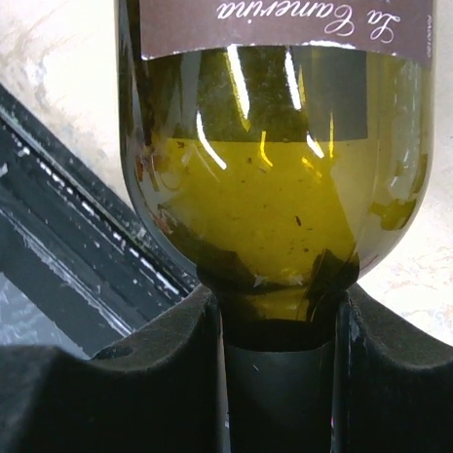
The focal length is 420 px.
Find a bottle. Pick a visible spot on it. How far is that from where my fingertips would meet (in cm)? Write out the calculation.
Where the fingertips would meet: at (279, 269), depth ≈ 15.0 cm
Bottle: at (277, 75), depth ≈ 7.2 cm
Ahead = object depth − fingertip depth = 7.2 − 15.0 = -7.8 cm
Right of the fingertips ≈ 0.1 cm
Down from the fingertips ≈ -4.1 cm
Total distance = √(ahead² + right² + down²) = √((-7.8)² + 0.1² + (-4.1)²) = 8.8 cm
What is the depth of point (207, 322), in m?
0.094
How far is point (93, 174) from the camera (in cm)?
36.7
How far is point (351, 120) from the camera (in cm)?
7.5
